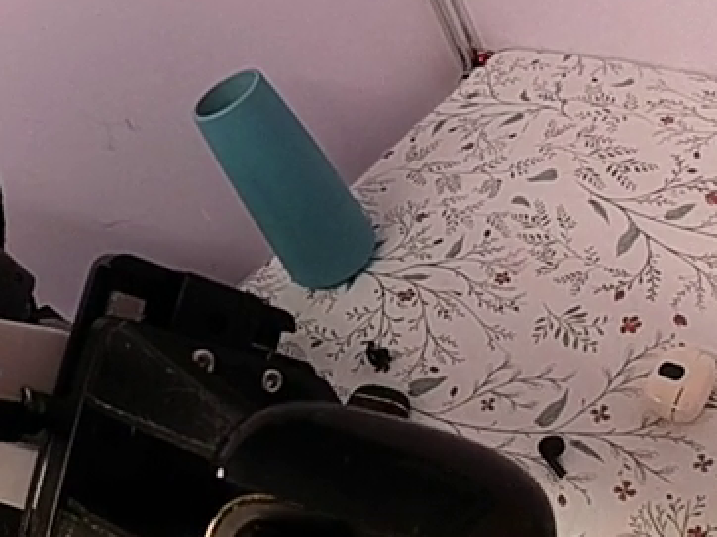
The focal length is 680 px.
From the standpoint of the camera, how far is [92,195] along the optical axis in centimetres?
67.1

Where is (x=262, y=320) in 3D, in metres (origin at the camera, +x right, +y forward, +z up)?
(-0.027, 0.191, -0.015)

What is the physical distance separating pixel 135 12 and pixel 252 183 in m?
0.24

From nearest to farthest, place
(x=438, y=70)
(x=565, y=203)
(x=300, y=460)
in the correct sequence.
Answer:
1. (x=300, y=460)
2. (x=565, y=203)
3. (x=438, y=70)

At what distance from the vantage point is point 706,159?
56.5 centimetres

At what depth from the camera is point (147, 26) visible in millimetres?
653

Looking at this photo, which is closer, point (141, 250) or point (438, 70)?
point (141, 250)

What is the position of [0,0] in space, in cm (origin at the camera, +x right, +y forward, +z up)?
(-33.9, 55.5, 26.4)

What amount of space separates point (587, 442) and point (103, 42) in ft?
1.89

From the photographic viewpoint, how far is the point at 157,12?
65.5cm

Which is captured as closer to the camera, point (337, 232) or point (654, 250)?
point (654, 250)

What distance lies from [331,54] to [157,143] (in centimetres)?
24.4

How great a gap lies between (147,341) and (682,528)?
1.179 feet

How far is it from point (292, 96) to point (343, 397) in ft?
1.27

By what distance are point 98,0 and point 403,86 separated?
41.5 centimetres

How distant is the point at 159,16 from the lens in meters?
0.66

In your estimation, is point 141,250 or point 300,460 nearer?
point 300,460

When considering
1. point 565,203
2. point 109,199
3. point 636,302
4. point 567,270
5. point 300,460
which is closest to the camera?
point 300,460

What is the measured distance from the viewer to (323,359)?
601mm

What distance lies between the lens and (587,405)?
45.6 centimetres

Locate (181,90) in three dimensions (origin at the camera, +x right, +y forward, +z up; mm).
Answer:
(-189, 698, 195)

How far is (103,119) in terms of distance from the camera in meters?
0.66

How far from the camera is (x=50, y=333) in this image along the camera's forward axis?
0.552 feet
